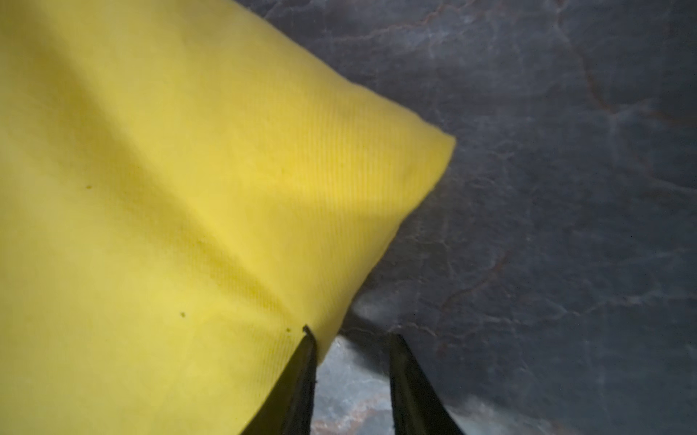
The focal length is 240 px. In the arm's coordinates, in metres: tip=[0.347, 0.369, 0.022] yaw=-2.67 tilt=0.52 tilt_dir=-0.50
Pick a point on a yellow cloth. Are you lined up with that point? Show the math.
Yellow cloth: at (214, 182)
Spot straight below the gripper: (355, 342)
Error right in the image ≈ -0.043 m
Error up in the image ≈ 0.061 m
Image right, in the arm's axes = (cos(yaw), sin(yaw)) = (cos(-2.67), sin(-2.67)) = (-0.891, -0.454)
Image up, in the arm's axes = (-sin(yaw), cos(yaw)) = (0.454, -0.891)
Move = error right × image right + error up × image up = -0.043 × (-0.891, -0.454) + 0.061 × (0.454, -0.891) = (0.066, -0.035) m
Goal = tip + move = (0.347, 0.369) + (0.066, -0.035) = (0.413, 0.334) m
Length of the move = √(0.066² + (-0.035)²) = 0.075 m
Lined up (within 0.02 m)? 0.075 ≥ 0.02, so no
